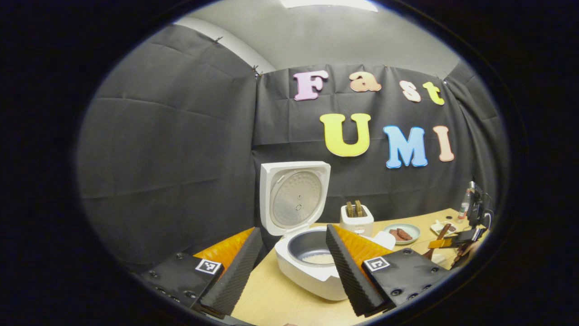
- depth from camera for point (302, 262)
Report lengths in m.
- 0.285 meters.
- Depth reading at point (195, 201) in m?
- 0.620 meters.
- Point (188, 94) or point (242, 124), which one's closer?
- Point (188, 94).
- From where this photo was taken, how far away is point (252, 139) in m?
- 1.112 meters.
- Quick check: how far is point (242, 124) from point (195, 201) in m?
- 0.691 meters.
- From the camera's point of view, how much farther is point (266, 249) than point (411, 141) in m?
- 0.260 meters.
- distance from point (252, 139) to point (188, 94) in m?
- 0.641 meters.
